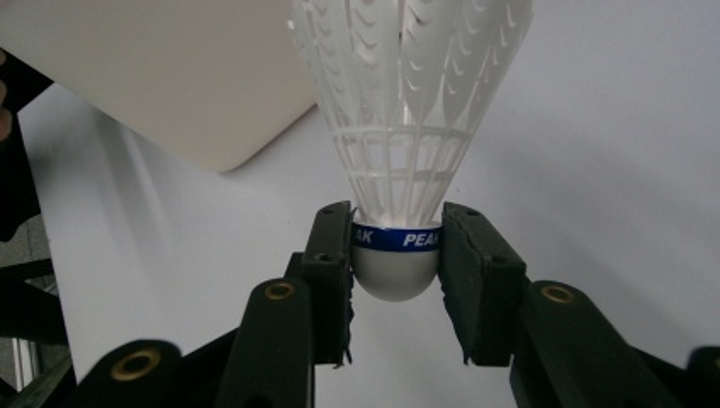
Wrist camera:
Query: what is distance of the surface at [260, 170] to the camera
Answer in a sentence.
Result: In this image, the depth of the surface at [260, 170] is roughly 0.256 metres.
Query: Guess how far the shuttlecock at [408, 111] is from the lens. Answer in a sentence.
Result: The z-distance from the camera to the shuttlecock at [408, 111] is 0.069 metres.
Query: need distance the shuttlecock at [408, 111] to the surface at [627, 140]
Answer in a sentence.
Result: distance from the shuttlecock at [408, 111] to the surface at [627, 140] is roughly 0.164 metres
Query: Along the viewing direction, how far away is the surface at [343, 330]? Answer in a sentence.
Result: The depth of the surface at [343, 330] is 0.074 metres.
